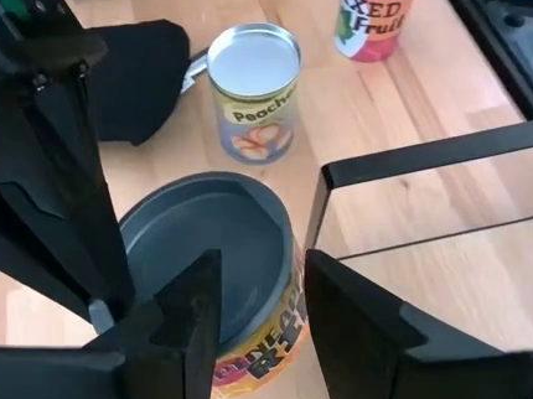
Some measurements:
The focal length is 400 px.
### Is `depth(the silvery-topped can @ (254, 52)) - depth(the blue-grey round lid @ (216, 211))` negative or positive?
positive

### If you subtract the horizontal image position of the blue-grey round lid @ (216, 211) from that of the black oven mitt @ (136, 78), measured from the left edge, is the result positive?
no

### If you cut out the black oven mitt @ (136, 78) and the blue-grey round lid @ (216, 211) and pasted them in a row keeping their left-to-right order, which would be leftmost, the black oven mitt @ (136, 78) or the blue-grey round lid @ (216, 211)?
the black oven mitt

